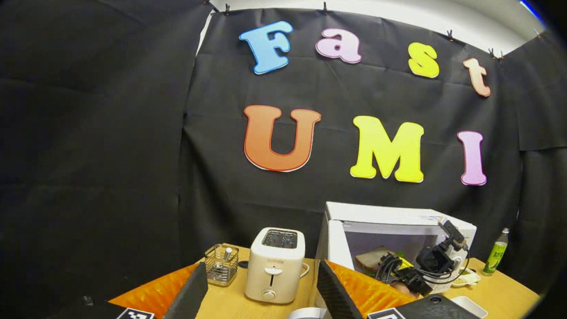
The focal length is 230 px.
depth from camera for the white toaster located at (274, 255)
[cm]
41.8 cm.

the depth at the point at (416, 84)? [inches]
34.2 in.

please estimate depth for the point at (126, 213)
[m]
0.603 m.

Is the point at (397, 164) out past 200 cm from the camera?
No.

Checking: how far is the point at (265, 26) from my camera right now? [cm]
94.3 cm.

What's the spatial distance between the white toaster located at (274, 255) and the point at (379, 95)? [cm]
84.4 cm.

